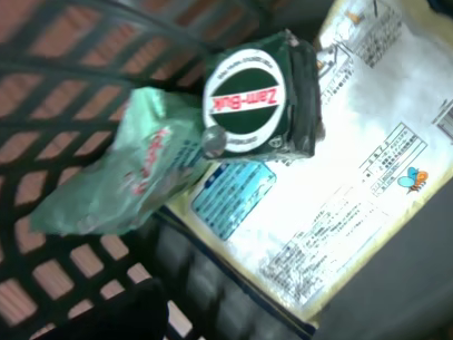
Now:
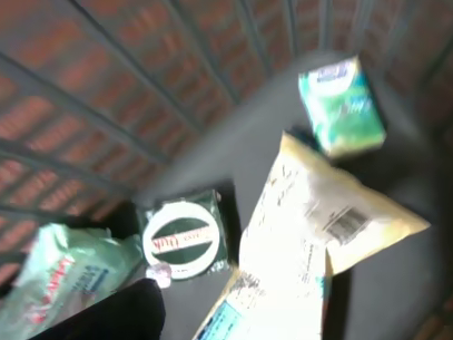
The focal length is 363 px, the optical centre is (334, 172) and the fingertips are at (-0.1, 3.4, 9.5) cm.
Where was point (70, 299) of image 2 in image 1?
[168, 174]
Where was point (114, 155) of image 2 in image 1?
[203, 2]
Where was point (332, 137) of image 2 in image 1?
out of view
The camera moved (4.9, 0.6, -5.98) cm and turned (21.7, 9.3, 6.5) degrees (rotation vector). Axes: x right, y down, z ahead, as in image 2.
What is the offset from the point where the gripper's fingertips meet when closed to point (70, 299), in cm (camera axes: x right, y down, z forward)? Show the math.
Match in image 1: (168, 174)
Lens distortion: small
With the camera's turn undone = (168, 174) rotated by (-21.7, -9.3, -6.5) degrees = (79, 354)
Shift in y = 354 − 299 = 55 px
Pixels from centre = 354 − 172 = 182 px
Depth = (focal length × move down − pixels from centre × move ahead) / shift = (363 × 0.6 − 182 × (-5.98)) / 55 = (217.8 − (-1088.36)) / 55 = 1306.16 / 55 = 23.7 cm
Right of the camera ≈ -17.4 cm
Down from the camera ≈ 8.4 cm
Offset = (right, down, depth) − fingertips = (-17.4, 8.4, 23.7) − (-0.1, 3.4, 9.5) = (-17.3, 5.0, 14.2) cm
Between the fingers? no
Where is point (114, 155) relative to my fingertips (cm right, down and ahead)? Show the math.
Match in image 1: (203, 2)
Lens distortion: small, but the point shifts too little to triangulate reliably
Depth ≈ 23.4 cm
Right of the camera = (x − centre x) × depth / focal length = (114 − 334) × 23.4 / 363 = -14.2 cm
Down from the camera = (y − centre y) × depth / focal length = (155 − 172) × 23.4 / 363 = -1.1 cm
Offset = (right, down, depth) − fingertips = (-14.2, -1.1, 23.4) − (-0.1, 3.4, 9.5) = (-14.1, -4.5, 13.9) cm
Between the fingers? no
